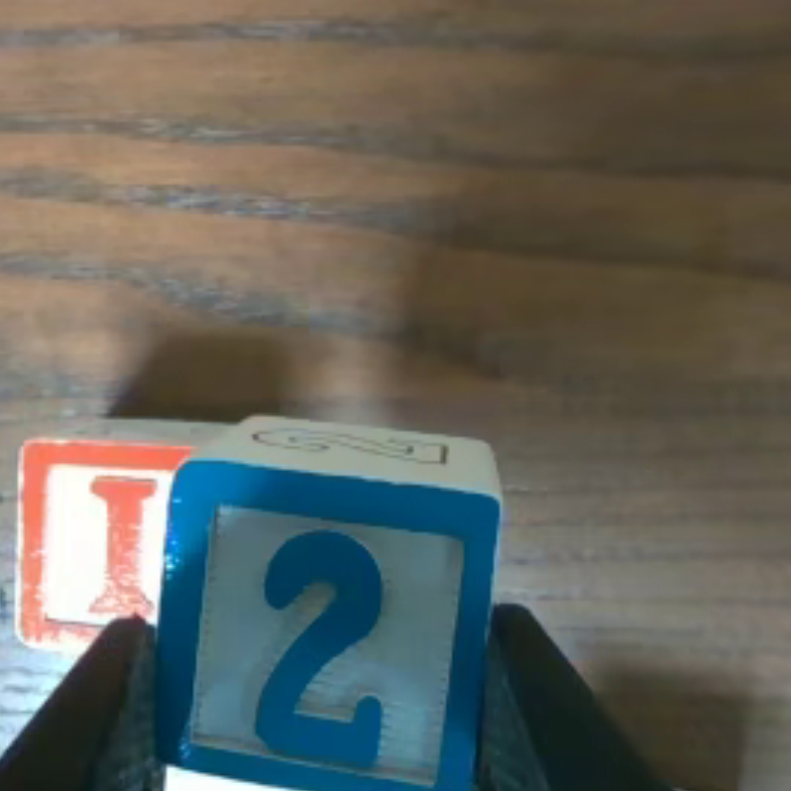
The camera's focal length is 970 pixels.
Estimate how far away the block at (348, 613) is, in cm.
8.2
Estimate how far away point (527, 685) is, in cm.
7.5
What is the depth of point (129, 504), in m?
0.133
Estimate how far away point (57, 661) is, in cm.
16.7
